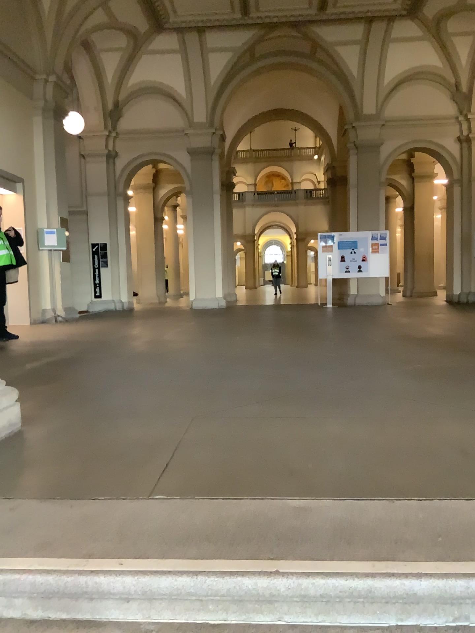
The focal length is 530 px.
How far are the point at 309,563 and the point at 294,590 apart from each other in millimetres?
73

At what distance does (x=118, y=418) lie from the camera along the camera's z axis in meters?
2.75

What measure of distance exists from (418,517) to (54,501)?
1.13m

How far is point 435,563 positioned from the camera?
4.30ft

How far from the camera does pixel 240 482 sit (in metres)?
1.84

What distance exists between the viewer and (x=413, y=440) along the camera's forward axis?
2.26 meters

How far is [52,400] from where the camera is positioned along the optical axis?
3158 millimetres

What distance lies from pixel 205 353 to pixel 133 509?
3.19 metres

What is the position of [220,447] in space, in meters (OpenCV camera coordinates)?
(-0.07, 0.59, 2.24)

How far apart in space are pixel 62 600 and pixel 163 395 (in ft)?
6.24

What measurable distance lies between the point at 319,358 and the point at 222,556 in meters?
3.14

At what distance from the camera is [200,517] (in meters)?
1.58

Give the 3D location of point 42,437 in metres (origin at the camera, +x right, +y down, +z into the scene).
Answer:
(-0.89, 0.59, 2.42)

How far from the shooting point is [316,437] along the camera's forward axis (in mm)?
2348

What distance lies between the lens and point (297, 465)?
2010 mm

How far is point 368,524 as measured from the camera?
1.52 m

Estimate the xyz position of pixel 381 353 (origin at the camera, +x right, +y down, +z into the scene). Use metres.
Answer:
(1.25, 0.38, 4.56)
